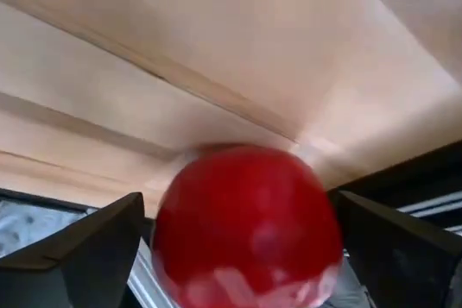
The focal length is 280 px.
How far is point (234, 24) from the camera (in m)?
0.070
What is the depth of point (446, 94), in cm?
8.8
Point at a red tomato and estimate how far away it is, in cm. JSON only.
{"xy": [248, 247], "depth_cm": 8.1}
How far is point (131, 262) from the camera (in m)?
0.093
